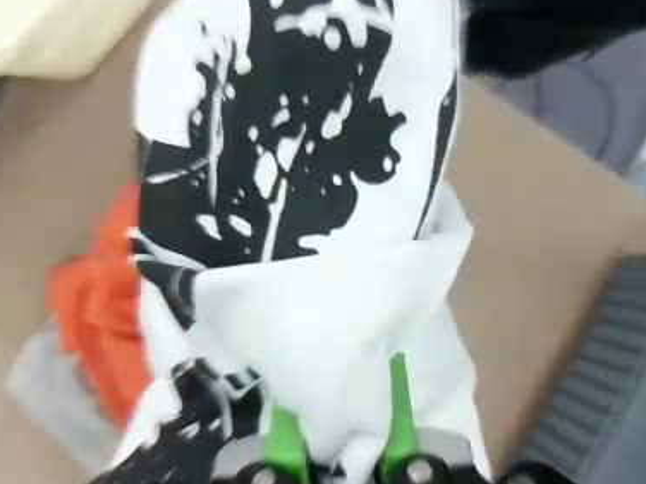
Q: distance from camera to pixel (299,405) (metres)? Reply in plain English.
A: Its depth is about 0.114 metres.
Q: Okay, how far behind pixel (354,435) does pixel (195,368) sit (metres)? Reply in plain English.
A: 0.053 metres, approximately.
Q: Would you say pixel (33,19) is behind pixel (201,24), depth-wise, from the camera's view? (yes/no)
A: Yes.
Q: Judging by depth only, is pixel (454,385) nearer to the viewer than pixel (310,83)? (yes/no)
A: No.
